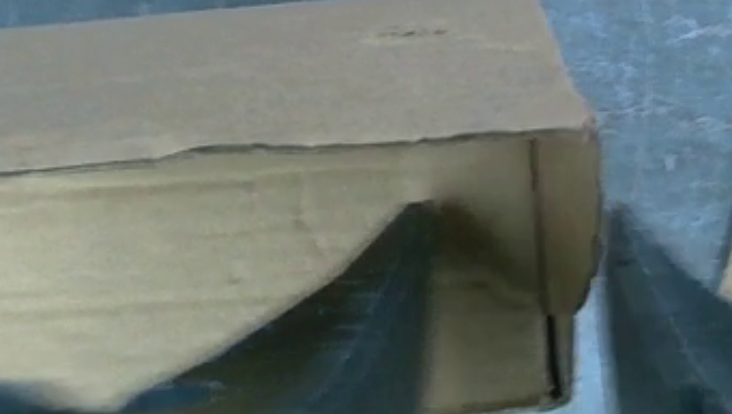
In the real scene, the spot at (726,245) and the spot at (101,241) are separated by 0.243 metres, point to point.
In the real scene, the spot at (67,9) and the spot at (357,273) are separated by 0.266 metres, point to point.
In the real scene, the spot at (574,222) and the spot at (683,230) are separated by 0.206 metres, point to point.
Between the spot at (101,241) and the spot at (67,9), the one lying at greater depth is the spot at (67,9).
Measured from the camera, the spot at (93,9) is 0.345 metres away.
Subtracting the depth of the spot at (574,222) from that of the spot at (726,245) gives 0.186 metres.
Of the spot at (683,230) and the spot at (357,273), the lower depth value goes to the spot at (357,273).
